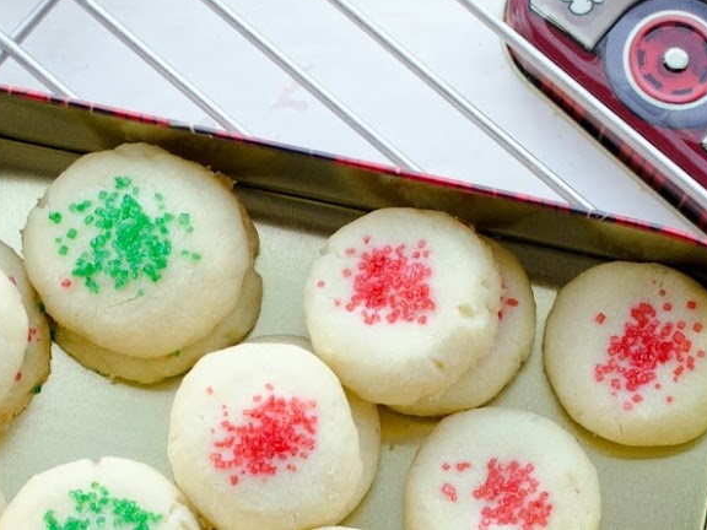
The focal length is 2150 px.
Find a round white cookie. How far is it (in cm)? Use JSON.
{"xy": [139, 250], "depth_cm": 39.7}
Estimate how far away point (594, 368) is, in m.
0.40
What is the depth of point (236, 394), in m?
0.39
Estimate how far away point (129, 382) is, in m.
0.41
